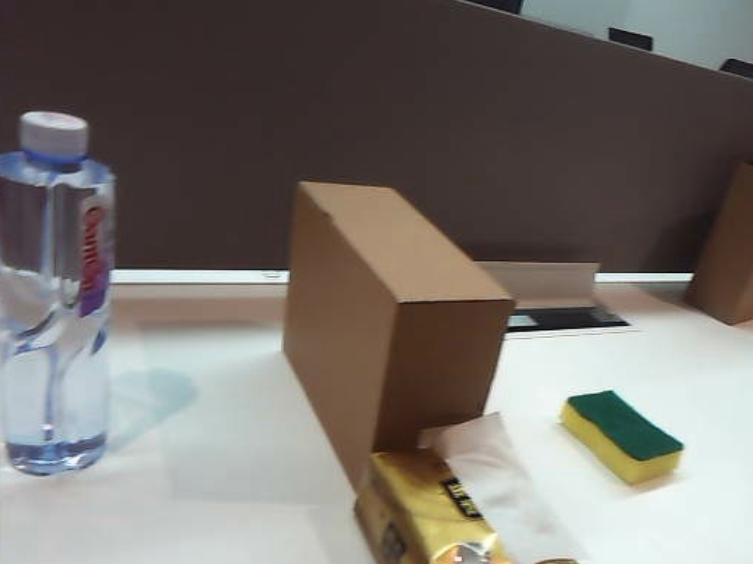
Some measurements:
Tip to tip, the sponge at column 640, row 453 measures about 11.5 cm.
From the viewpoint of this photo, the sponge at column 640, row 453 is 60.9 cm away.
